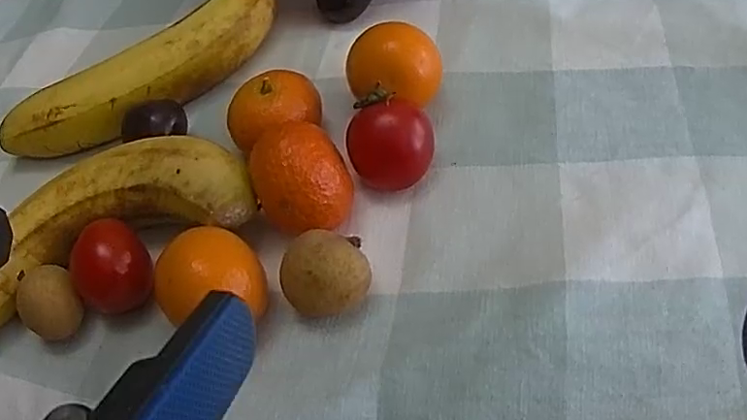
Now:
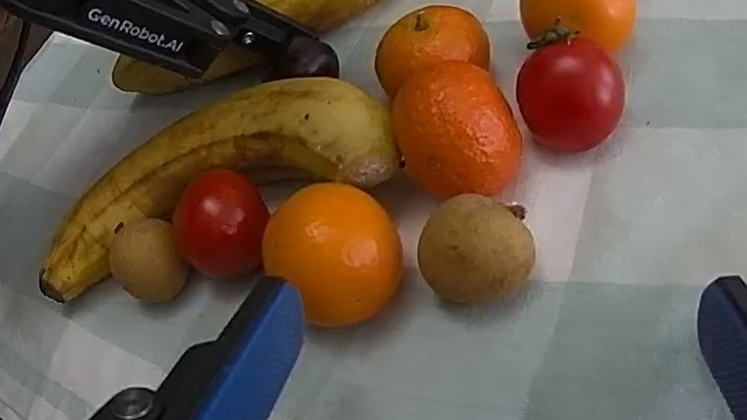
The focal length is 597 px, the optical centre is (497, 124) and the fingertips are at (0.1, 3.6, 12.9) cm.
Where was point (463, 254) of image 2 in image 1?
[316, 277]
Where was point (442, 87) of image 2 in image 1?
[290, 144]
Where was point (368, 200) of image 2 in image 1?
[235, 238]
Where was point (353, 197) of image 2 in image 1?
[224, 237]
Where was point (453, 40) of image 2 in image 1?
[292, 101]
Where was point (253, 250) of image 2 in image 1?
[141, 287]
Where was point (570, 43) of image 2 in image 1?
[388, 103]
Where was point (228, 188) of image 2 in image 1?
[114, 235]
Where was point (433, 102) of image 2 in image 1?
[283, 157]
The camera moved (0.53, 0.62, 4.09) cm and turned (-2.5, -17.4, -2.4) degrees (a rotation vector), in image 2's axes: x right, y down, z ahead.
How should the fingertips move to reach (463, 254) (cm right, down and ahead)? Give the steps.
In image 1: (316, 277)
Lens distortion: too large to triangulate
Depth by eye ≈ 13.5 cm
Right of the camera = (x − centre x) × depth ÷ focal length = (463 − 497) × 13.5 ÷ 597 = -0.8 cm
Down from the camera = (y − centre y) × depth ÷ focal length = (254 − 124) × 13.5 ÷ 597 = 2.9 cm
From the fingertips = (right, down, depth) − fingertips = (-0.8, 2.9, 13.5) − (0.1, 3.6, 12.9) = (-0.9, -0.7, 0.6) cm
Between the fingers? maybe
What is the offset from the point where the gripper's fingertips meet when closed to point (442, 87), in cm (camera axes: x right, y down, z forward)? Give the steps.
In image 1: (290, 144)
Lens distortion: too large to triangulate
Depth by eye ≈ 15.7 cm
Right of the camera = (x − centre x) × depth ÷ focal length = (442 − 497) × 15.7 ÷ 597 = -1.4 cm
Down from the camera = (y − centre y) × depth ÷ focal length = (87 − 124) × 15.7 ÷ 597 = -1.0 cm
From the fingertips = (right, down, depth) − fingertips = (-1.4, -1.0, 15.7) − (0.1, 3.6, 12.9) = (-1.5, -4.6, 2.8) cm
Between the fingers? no
